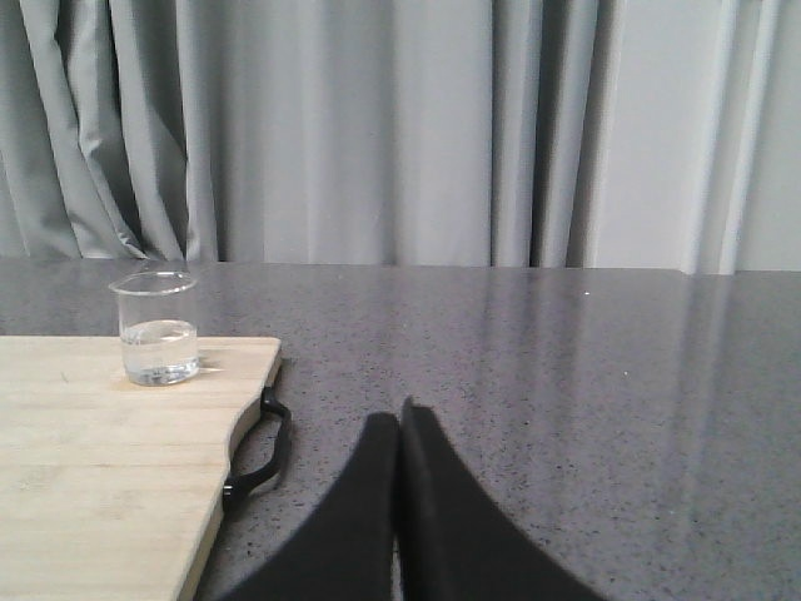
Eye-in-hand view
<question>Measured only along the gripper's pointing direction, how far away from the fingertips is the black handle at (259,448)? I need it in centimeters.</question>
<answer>Roughly 19.4 centimeters.</answer>
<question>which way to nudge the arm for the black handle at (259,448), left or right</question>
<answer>Left.</answer>
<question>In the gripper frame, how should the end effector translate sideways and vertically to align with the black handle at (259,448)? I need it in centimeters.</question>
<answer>7.9 centimeters to the left, 13.5 centimeters down.</answer>
